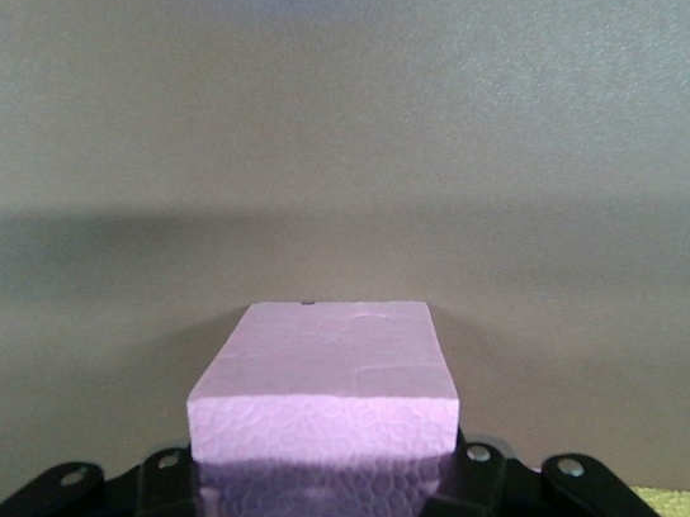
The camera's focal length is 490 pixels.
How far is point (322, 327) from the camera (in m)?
0.14
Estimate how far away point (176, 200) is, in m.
0.16
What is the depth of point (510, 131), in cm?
15.9
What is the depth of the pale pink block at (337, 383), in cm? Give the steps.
True span: about 5.8 cm
Edge pixels: (195, 385), (453, 383)
Span in the image = sqrt((453 - 195)^2 + (385 - 383)^2) = 258 px
Distance = focal length * true span / span in the image = 490 * 5.8 / 258 = 11.0 cm
